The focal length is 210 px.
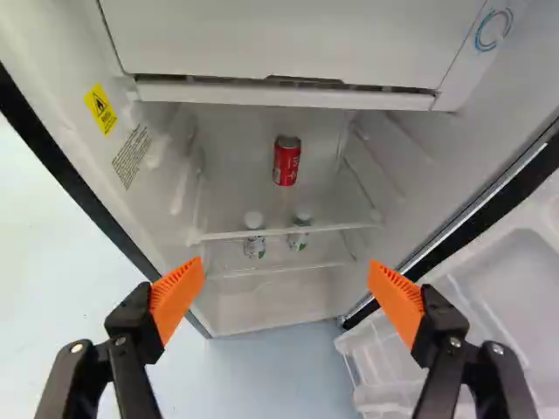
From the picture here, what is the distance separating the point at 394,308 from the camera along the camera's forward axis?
141 millimetres

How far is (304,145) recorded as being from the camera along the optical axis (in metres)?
0.581

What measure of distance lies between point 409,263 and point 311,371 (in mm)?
445

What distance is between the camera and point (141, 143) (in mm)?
227

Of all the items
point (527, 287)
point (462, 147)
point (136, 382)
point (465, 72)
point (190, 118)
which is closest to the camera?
point (136, 382)

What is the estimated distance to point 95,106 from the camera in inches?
6.26

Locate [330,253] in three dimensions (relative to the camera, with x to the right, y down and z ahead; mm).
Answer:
(122, 102, 604)

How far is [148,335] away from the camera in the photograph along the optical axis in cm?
10.9

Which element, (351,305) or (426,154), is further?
(351,305)

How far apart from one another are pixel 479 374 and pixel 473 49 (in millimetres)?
302

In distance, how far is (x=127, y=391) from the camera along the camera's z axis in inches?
3.15

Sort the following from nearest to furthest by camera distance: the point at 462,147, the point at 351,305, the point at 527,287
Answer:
1. the point at 527,287
2. the point at 462,147
3. the point at 351,305

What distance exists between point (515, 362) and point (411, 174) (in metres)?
0.324

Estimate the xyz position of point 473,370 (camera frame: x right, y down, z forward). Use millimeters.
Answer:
(92, 75, 100)

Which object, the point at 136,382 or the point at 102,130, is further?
the point at 102,130

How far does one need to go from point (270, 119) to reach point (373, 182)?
291 mm

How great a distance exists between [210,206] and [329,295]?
0.487m

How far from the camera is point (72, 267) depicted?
0.723 metres

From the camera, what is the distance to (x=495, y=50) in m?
0.216

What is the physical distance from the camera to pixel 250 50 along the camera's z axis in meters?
0.185

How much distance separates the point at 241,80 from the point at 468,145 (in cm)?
29.0

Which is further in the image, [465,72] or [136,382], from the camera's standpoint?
[465,72]

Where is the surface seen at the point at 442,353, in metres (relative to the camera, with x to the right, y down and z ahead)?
(0.073, 0.064, 0.097)
